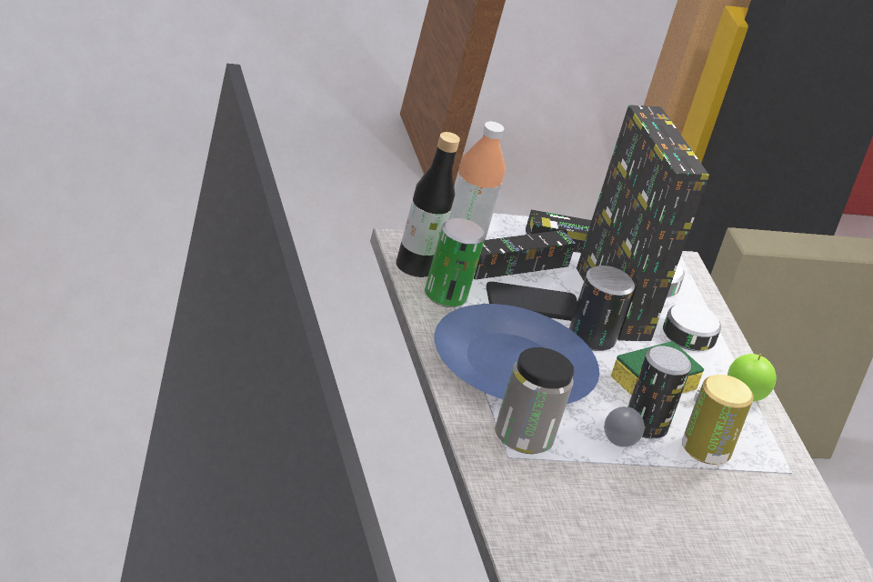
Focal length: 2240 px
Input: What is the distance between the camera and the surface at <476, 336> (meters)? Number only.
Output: 3.28
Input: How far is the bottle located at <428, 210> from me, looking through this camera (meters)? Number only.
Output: 3.33
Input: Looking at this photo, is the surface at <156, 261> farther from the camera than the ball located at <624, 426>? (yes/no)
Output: Yes.
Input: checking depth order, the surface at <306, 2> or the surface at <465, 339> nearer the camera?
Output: surface at <465, 339>
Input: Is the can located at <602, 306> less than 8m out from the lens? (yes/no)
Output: Yes.
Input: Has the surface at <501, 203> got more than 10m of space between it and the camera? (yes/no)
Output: No.
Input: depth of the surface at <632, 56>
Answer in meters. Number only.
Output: 6.37
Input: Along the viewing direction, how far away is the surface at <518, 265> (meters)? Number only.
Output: 3.45
